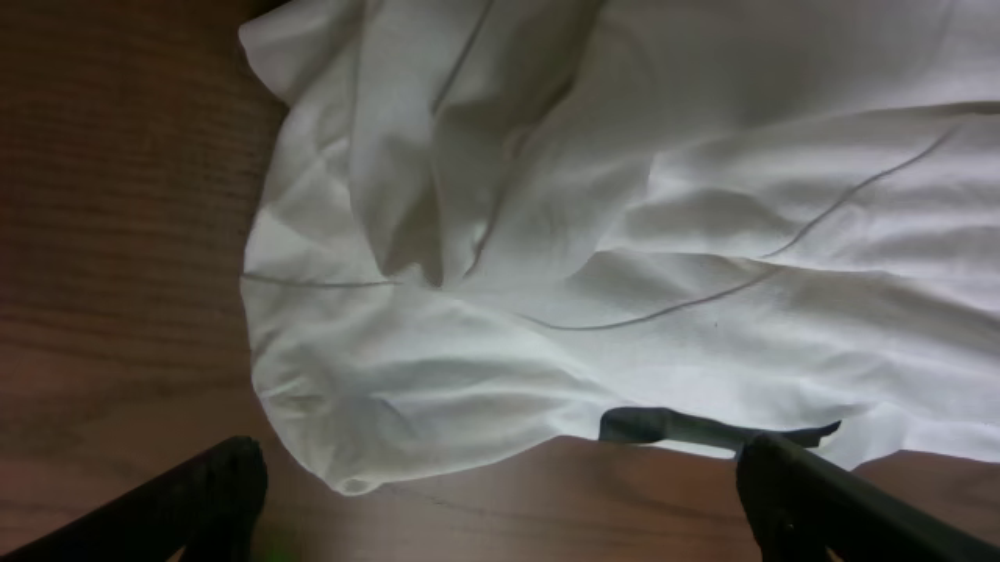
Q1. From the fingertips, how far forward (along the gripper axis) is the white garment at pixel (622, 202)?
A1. 0.011 m

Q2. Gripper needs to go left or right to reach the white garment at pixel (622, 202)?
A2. Right

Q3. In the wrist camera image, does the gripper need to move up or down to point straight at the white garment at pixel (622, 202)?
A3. Up

